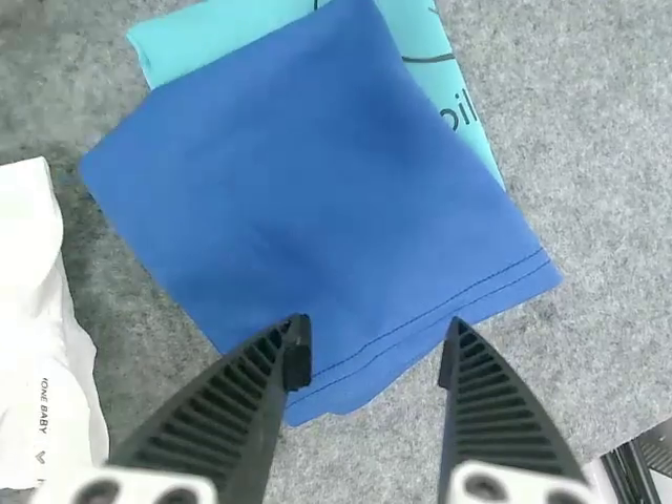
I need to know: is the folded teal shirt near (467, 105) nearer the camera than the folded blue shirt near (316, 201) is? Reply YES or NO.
NO.
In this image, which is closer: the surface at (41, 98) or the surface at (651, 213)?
surface at (41, 98)
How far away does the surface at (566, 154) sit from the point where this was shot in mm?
292
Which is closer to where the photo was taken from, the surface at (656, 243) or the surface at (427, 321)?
surface at (427, 321)
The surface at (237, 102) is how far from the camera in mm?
202
